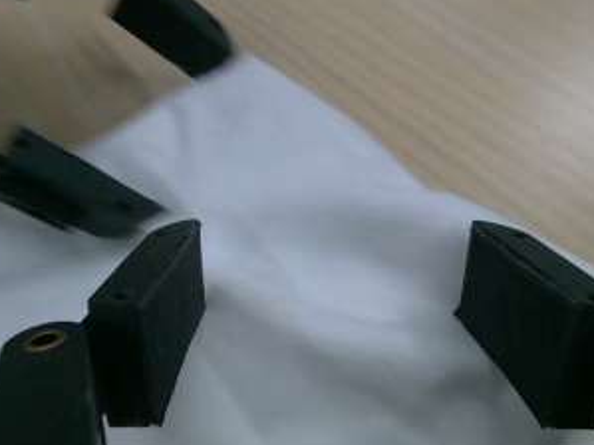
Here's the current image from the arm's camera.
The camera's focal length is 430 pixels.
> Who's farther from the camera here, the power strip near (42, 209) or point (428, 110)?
I don't see any power strip in this image.
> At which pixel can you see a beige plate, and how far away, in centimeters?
I don't see any beige plate in this image.
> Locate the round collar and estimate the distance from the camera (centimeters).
I can't find the round collar in this picture.
